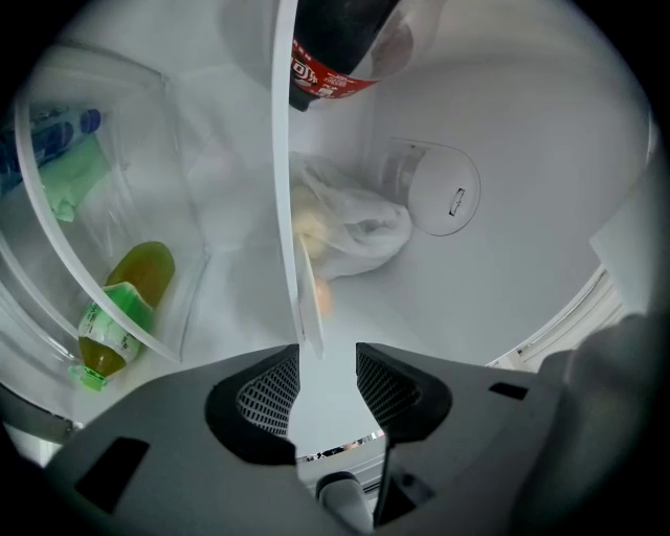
Seen from the camera, of the point at (347, 151) and the point at (407, 204) the further one is the point at (347, 151).
The distance from the camera to the point at (261, 195) comes out to 31.0 cm.
The point at (221, 353) has a depth from the camera of 18.9 cm.
Measured point to point, the point at (261, 195) and the point at (347, 151) are 21.2 cm apart.
